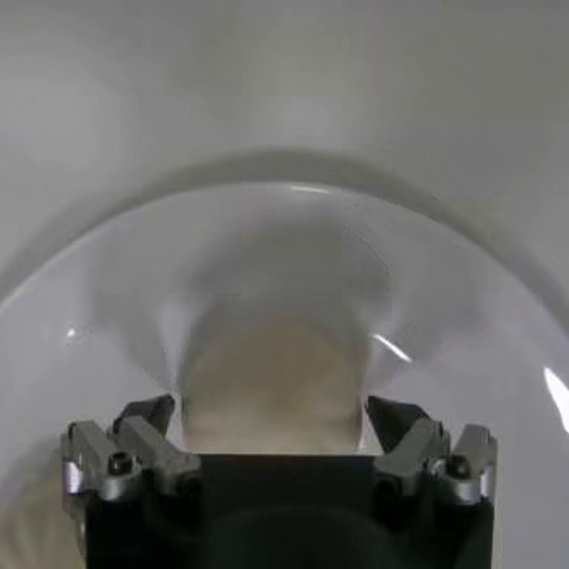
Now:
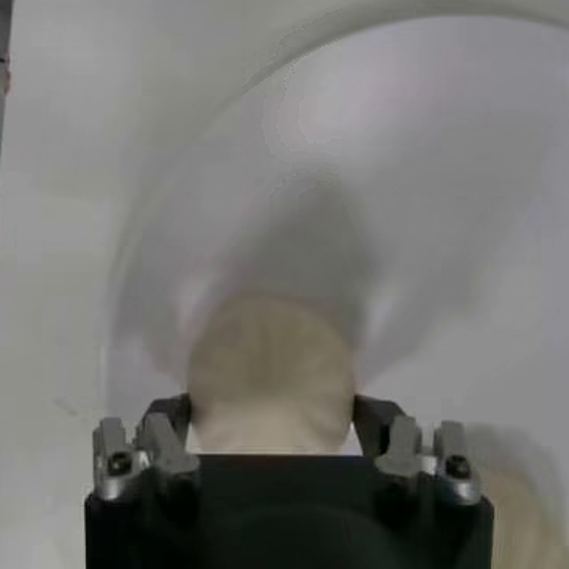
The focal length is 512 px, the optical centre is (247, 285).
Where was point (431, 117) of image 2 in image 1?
[239, 271]
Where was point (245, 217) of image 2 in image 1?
[56, 382]
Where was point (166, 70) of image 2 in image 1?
out of view
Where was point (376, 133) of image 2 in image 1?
[186, 289]
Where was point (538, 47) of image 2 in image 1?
[336, 202]
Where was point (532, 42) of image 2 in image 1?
[329, 198]
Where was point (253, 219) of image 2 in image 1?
[64, 382]
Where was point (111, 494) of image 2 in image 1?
on the gripper
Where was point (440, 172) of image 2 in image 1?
[254, 323]
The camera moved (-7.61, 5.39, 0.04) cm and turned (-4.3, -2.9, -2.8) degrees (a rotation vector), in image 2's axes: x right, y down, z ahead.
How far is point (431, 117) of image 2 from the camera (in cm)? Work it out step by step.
Same point in image 1: (239, 271)
Lens distortion: small
Without the rotation = (239, 271) rotated by (4.3, 2.9, 2.8) degrees = (267, 233)
Parallax in x = 267 - 431 = -164 px
Pixels from centre = 267 - 247 = 20 px
Depth = (focal length * move right - pixels from centre * move ahead) / parallax = (512 * (-7.61) - 20 * 0.04) / (-164) = (-3896.32 - 0.8) / (-164) = -3897.12 / (-164) = 23.8 cm
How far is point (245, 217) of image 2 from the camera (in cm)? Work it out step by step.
Same point in image 1: (56, 382)
Lens distortion: small
Without the rotation = (56, 382) rotated by (4.3, 2.9, 2.8) degrees = (83, 333)
Parallax in x = 83 - 245 = -162 px
Pixels from centre = 83 - 247 = -164 px
Depth = (focal length * move right - pixels from centre * move ahead) / parallax = (512 * (-7.61) - (-164) * 0.04) / (-162) = (-3896.32 - (-6.56)) / (-162) = -3889.76 / (-162) = 24.0 cm
